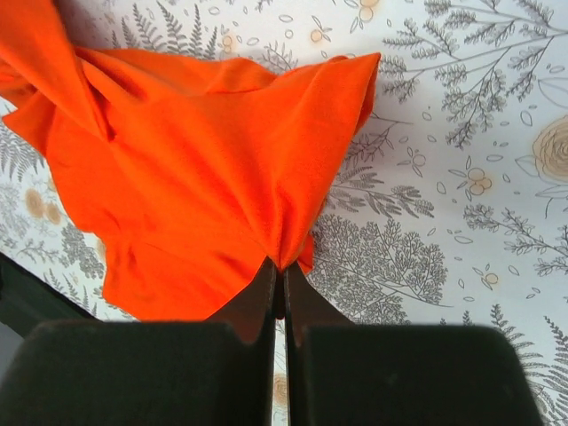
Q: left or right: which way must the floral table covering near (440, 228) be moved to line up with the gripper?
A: left
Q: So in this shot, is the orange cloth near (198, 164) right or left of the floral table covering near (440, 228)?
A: left
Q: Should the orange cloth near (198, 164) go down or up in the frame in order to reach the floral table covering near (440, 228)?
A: down
